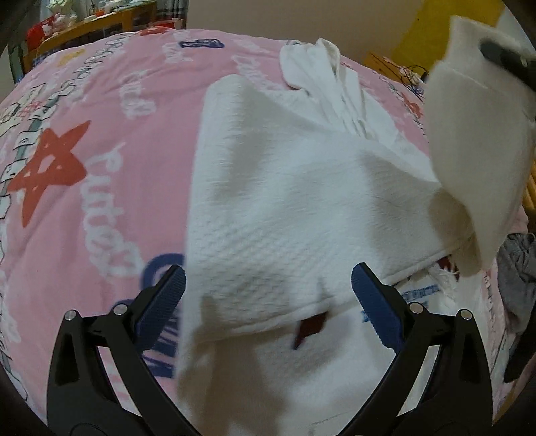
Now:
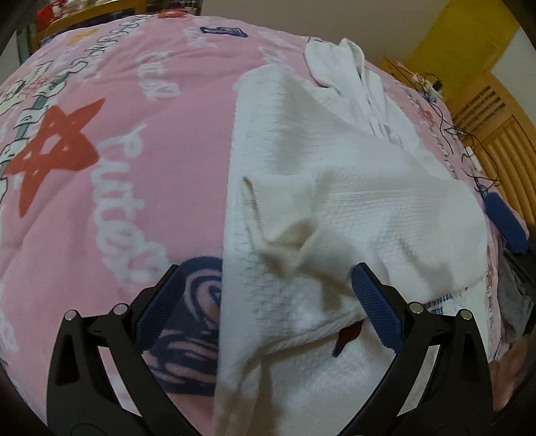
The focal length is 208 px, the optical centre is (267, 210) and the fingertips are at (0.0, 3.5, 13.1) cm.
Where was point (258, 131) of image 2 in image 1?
[214, 140]
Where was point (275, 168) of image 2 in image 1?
[229, 172]
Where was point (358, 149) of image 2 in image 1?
[322, 147]
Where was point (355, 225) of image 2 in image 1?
[317, 219]
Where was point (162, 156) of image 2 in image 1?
[138, 169]
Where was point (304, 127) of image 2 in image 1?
[264, 132]
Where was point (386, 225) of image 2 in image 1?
[352, 217]
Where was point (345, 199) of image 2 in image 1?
[305, 196]
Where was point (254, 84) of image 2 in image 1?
[215, 95]
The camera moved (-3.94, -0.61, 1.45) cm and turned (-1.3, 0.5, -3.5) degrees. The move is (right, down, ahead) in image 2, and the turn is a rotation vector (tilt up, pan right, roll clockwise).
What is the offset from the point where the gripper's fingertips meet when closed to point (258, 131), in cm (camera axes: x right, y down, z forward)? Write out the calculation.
In image 1: (214, 140)
Lens distortion: small
Corrected for the turn = (214, 140) rotated by (1.3, -0.5, 3.5) degrees = (216, 131)
Shift in x = 216 − 258 = -42 px
Pixels from centre = 216 − 267 = -51 px
Depth = (focal length × move right − pixels from centre × move ahead) ÷ shift = (208 × (-3.94) − (-51) × 1.45) ÷ (-42) = (-819.52 − (-73.95)) ÷ (-42) = -745.57 ÷ (-42) = 17.8 cm
Right of the camera ≈ -0.9 cm
Down from the camera ≈ -7.0 cm
Offset = (right, down, depth) − fingertips = (-0.9, -7.0, 17.8) − (0.0, 3.5, 13.1) = (-0.9, -10.5, 4.7) cm
Between the fingers? no
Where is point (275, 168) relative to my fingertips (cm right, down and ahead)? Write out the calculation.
In image 1: (229, 172)
Lens distortion: small
Corrected for the turn = (229, 172) rotated by (1.3, -0.5, 3.5) degrees = (229, 165)
Shift in x = 229 − 275 = -46 px
Pixels from centre = 229 − 267 = -38 px
Depth = (focal length × move right − pixels from centre × move ahead) ÷ shift = (208 × (-3.94) − (-38) × 1.45) ÷ (-46) = (-819.52 − (-55.1)) ÷ (-46) = -764.42 ÷ (-46) = 16.6 cm
Right of the camera = (x − centre x) × depth ÷ focal length = (275 − 267) × 16.6 ÷ 208 = 0.6 cm
Down from the camera = (y − centre y) × depth ÷ focal length = (168 − 210) × 16.6 ÷ 208 = -3.4 cm
Offset = (right, down, depth) − fingertips = (0.6, -3.4, 16.6) − (0.0, 3.5, 13.1) = (0.6, -6.9, 3.5) cm
Between the fingers? no
